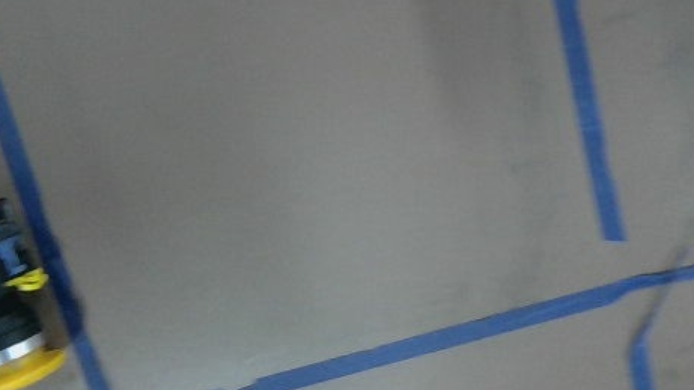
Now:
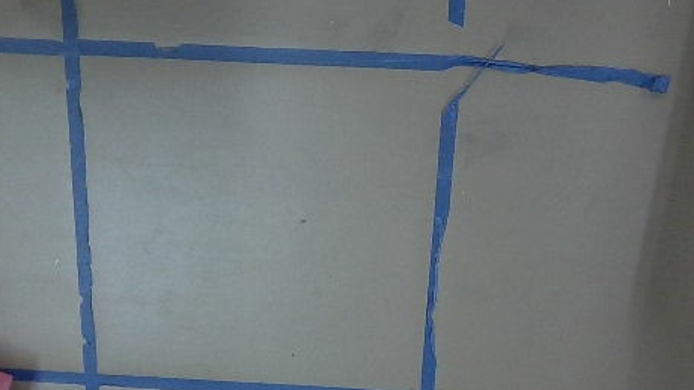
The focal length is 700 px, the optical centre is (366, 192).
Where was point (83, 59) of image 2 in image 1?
out of view
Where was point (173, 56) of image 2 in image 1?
out of view
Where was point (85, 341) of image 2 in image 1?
out of view
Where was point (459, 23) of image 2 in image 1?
[620, 238]
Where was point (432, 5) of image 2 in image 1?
[576, 227]
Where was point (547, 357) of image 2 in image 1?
out of view
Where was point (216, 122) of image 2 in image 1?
out of view
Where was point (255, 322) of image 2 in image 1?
out of view
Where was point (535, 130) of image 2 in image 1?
out of view
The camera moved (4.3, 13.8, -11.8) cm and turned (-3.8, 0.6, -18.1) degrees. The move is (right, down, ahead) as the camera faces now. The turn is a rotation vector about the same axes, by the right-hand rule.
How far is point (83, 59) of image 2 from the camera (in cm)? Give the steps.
Same point in image 1: out of view, so can't triangulate
Depth ≈ 44.6 cm
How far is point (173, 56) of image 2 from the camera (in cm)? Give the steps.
Same point in image 1: out of view, so can't triangulate
Depth ≈ 44.3 cm
